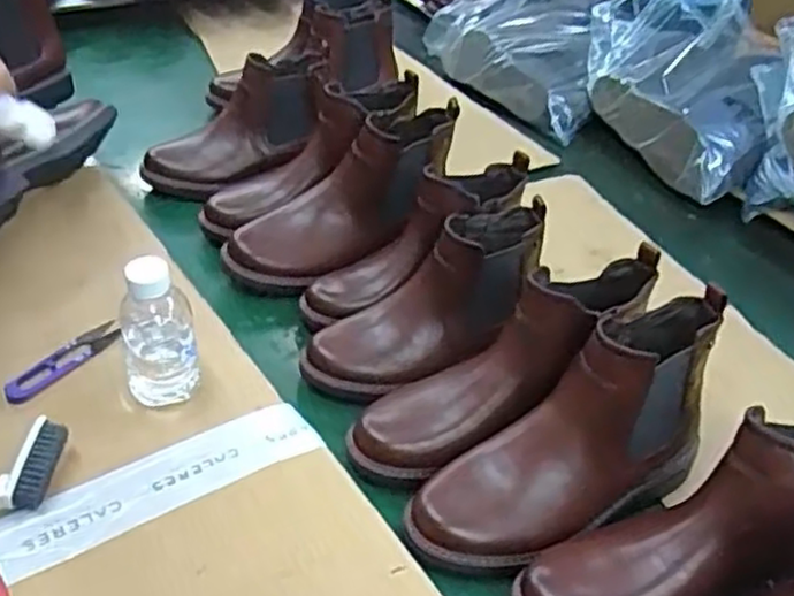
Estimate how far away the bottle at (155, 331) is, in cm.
67.1
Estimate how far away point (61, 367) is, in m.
0.721
